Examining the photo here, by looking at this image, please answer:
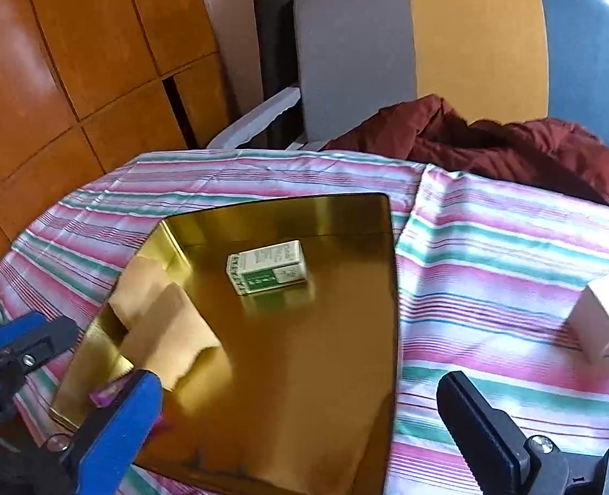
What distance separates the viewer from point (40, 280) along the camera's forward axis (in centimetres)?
47.1

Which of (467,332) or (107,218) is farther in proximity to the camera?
(107,218)

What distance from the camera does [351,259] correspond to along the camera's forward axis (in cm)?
33.5

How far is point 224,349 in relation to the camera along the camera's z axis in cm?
28.5

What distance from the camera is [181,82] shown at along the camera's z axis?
3.753 ft

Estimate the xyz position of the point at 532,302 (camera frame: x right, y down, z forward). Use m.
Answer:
(0.211, 0.047, 0.251)

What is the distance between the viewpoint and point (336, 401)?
0.228 m

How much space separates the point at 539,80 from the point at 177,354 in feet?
3.238

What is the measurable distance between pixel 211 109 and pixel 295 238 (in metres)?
1.184

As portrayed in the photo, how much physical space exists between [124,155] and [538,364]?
1198mm

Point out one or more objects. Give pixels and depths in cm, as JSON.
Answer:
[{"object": "gold tin tray", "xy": [355, 383], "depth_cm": 23.6}, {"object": "maroon garment", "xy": [516, 140], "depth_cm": 45.2}, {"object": "green-and-white box", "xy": [267, 267], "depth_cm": 31.2}]

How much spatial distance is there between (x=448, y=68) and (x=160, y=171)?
78.5cm

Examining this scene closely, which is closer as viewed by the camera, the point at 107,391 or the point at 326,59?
the point at 107,391

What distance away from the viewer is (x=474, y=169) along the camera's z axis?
466mm

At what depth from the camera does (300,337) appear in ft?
0.918

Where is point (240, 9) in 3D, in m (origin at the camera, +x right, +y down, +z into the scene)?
(-0.264, -1.023, 1.134)

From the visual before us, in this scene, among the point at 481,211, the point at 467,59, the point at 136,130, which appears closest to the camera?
the point at 481,211

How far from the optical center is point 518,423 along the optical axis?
17.8 centimetres
